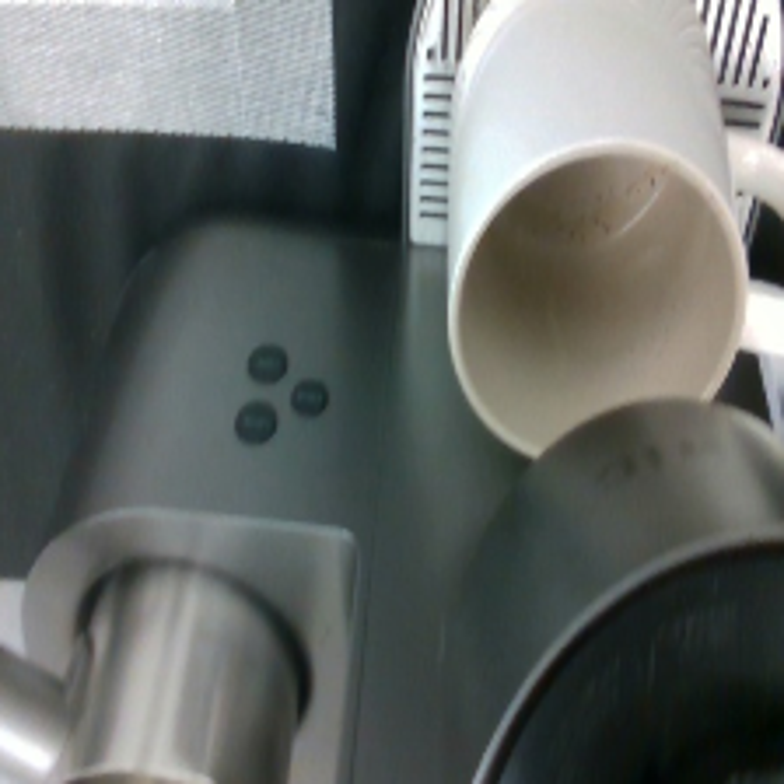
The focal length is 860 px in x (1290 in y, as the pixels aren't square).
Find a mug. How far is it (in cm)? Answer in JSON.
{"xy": [596, 253], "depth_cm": 36.1}
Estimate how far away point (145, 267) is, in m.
0.394
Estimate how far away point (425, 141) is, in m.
0.361
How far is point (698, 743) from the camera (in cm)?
13.9
